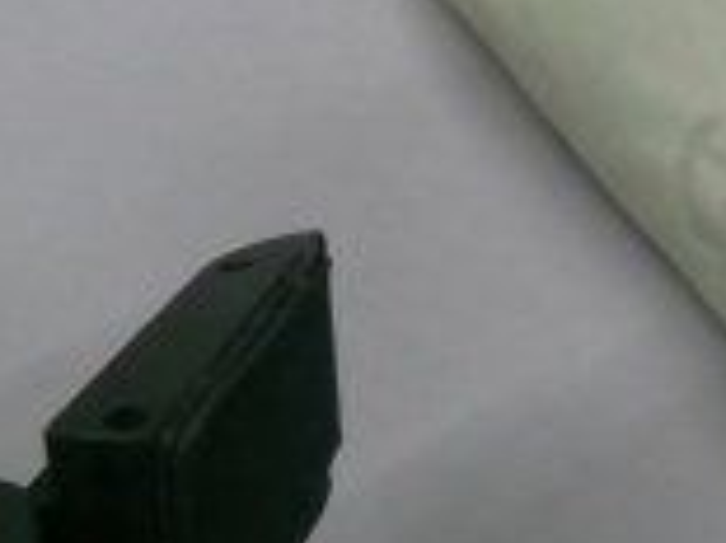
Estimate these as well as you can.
distance to the point at column 72, row 133 minus distance to the point at column 405, row 432: 1.3 inches
front-most of the point at column 339, row 142, the point at column 278, row 330: The point at column 278, row 330
greater camera distance (the point at column 302, row 517, the point at column 658, row 255): The point at column 658, row 255
